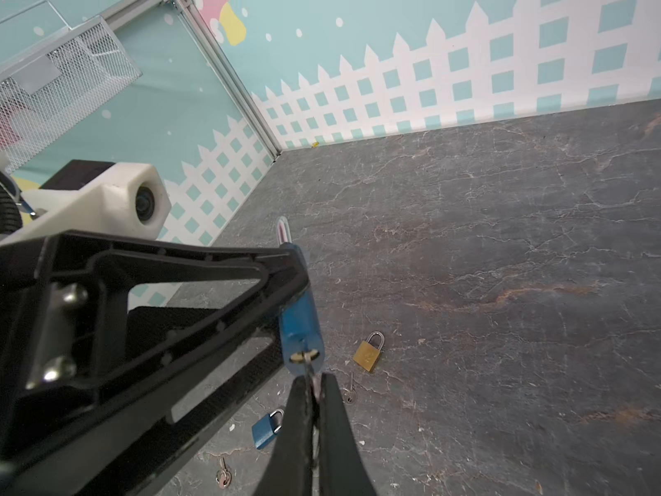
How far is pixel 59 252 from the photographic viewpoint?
8.0cm

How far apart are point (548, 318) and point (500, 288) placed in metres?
0.047

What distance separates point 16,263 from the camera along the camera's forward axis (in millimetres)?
76

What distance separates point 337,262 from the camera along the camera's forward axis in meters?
0.440

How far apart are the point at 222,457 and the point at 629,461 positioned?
0.370 metres

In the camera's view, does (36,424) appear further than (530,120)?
No

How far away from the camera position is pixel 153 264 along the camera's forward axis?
0.089 meters

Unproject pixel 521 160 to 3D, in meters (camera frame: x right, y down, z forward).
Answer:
(0.264, -0.115, 0.397)

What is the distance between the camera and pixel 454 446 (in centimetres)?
25.1

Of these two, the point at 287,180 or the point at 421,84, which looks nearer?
the point at 421,84

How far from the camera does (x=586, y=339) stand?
0.255m

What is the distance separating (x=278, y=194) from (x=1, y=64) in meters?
0.505

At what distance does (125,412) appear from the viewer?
0.062m

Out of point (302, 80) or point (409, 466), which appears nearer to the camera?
point (409, 466)

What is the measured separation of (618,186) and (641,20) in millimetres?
208

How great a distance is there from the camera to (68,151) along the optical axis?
0.495m

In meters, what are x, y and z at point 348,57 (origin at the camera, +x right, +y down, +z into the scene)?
(0.034, -0.358, 0.545)

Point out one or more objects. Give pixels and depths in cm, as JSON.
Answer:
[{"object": "smaller blue padlock", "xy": [267, 429], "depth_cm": 32.0}, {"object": "brass padlock", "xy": [367, 354], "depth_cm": 32.1}, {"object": "small key", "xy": [316, 385], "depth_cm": 9.0}]
